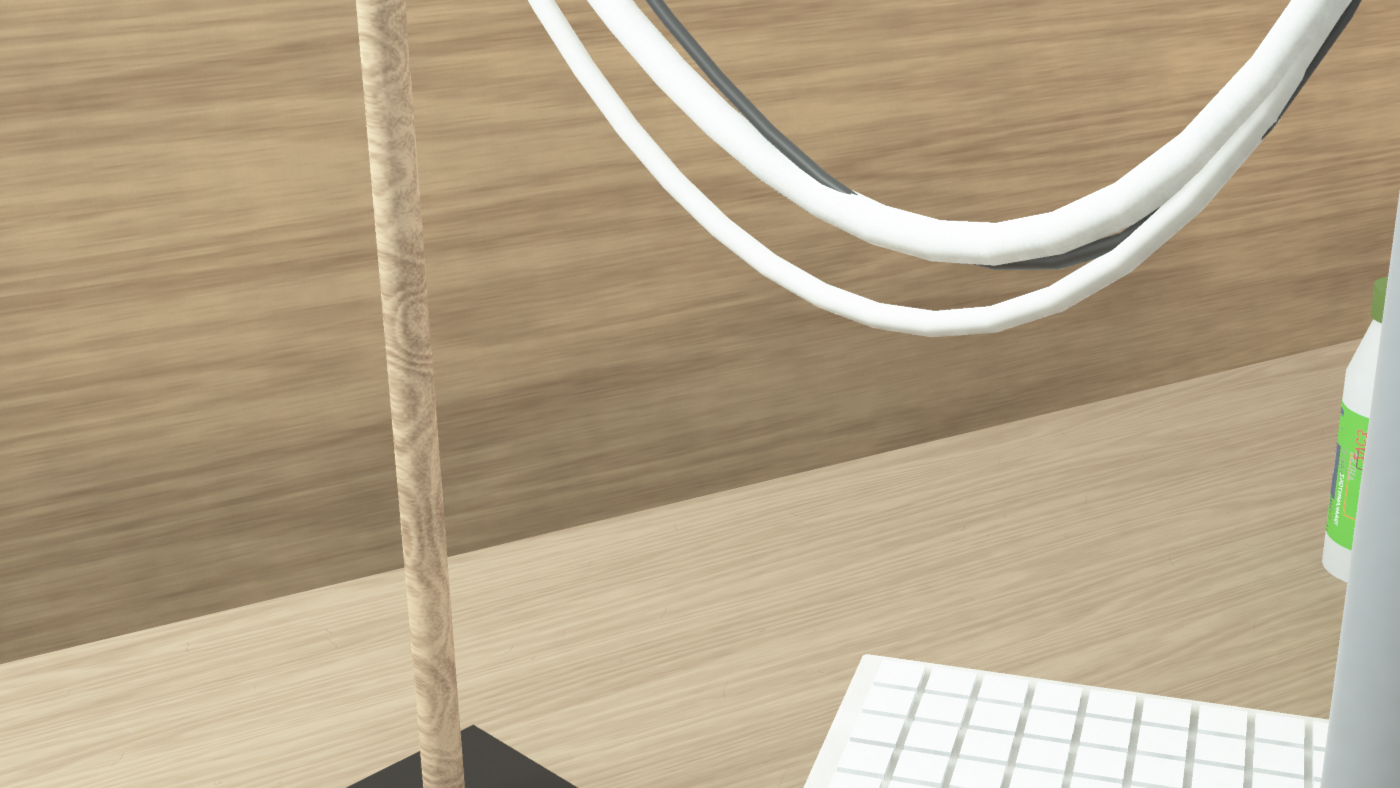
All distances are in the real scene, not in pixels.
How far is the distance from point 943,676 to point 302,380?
0.351 meters

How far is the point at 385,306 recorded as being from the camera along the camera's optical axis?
51.6 centimetres

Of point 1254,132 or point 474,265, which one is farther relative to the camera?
point 474,265

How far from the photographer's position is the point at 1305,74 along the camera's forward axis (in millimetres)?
303

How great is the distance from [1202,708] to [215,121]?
477 millimetres

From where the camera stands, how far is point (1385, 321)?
296 millimetres

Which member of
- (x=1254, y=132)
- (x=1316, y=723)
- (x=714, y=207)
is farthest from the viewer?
(x=1316, y=723)

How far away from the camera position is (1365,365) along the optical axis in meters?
0.724

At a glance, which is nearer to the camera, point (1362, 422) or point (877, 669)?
point (877, 669)

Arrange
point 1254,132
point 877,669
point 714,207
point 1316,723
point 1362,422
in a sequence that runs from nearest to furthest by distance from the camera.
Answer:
point 1254,132, point 714,207, point 1316,723, point 877,669, point 1362,422

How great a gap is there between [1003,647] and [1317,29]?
44.0 cm

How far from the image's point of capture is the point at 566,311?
2.945 feet

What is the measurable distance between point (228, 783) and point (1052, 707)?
0.290m

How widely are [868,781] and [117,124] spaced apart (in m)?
0.426

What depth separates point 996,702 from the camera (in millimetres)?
640

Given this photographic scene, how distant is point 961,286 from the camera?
101.2 cm

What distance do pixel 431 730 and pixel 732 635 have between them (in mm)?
181

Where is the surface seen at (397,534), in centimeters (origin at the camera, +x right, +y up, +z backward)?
(-15.1, -7.0, -89.3)

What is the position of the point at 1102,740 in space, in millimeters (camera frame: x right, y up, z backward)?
(138, -118, -614)

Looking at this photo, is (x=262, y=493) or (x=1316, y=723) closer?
(x=1316, y=723)

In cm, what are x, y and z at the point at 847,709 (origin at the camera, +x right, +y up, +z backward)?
(5.3, -11.2, -64.0)

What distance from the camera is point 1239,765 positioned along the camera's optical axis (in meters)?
0.599

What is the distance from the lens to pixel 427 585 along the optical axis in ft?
1.795
